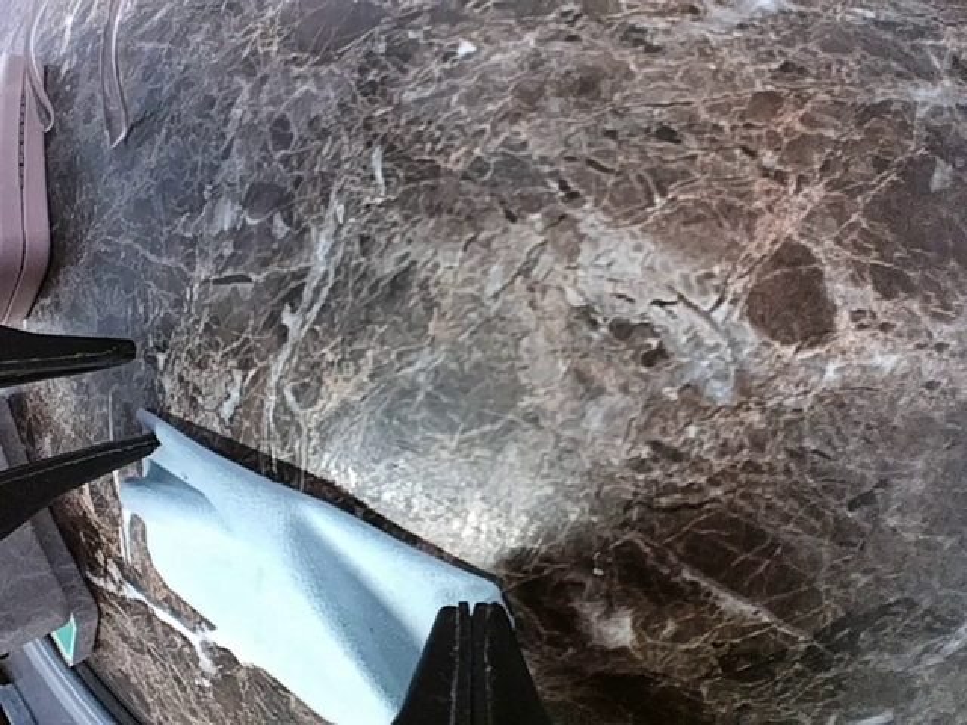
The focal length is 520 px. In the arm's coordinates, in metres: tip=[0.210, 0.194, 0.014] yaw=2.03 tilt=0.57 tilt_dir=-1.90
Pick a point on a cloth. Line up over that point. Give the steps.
Cloth: pixel (289, 582)
Going straight down, the gripper lands at: (480, 616)
Error right in the picture ≈ -0.051 m
Error up in the picture ≈ -0.003 m
Picture right, in the arm's axes = (cos(yaw), sin(yaw)) = (cos(2.03), sin(2.03)) = (-0.443, 0.896)
Picture up, in the arm's axes = (-sin(yaw), cos(yaw)) = (-0.896, -0.443)
Move = error right · picture right + error up · picture up = -0.051 · (-0.443, 0.896) + (-0.003) · (-0.896, -0.443) = (0.025, -0.044) m
New position = tip + move = (0.210, 0.194) + (0.025, -0.044) = (0.235, 0.150) m
Distance to move = √(0.025² + (-0.044)²) = 0.051 m
Lined up before the move (within 0.02 m)? 0.051 ≥ 0.02, so no
